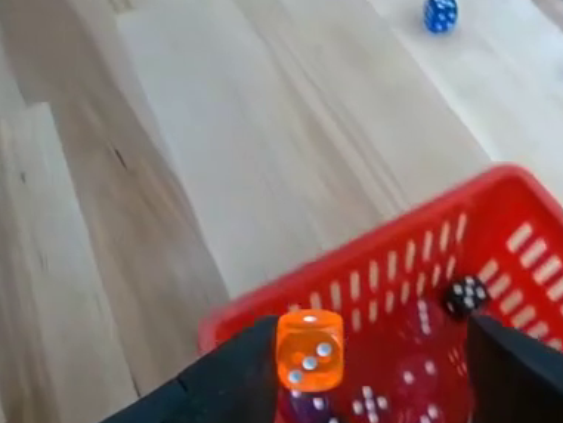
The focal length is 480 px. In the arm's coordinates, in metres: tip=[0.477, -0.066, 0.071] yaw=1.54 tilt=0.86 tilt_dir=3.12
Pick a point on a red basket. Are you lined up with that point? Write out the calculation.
Red basket: pixel (562, 286)
Going straight down, the gripper lands at: (368, 394)
Error right in the image ~ 0.062 m
Error up in the image ~ 0.028 m
Image right, in the arm's axes = (cos(yaw), sin(yaw)) = (cos(1.54), sin(1.54)) = (0.031, 1.000)
Image up, in the arm's axes = (-sin(yaw), cos(yaw)) = (-1.000, 0.031)
Move = error right * image right + error up * image up = 0.062 * (0.031, 1.000) + 0.028 * (-1.000, 0.031) = (-0.026, 0.063) m
Target = tip + move = (0.477, -0.066) + (-0.026, 0.063) = (0.451, -0.003) m
Length of the move = sqrt((-0.026)**2 + 0.063**2) = 0.068 m
Lined up (within 0.02 m)? 0.068 >= 0.02, so no
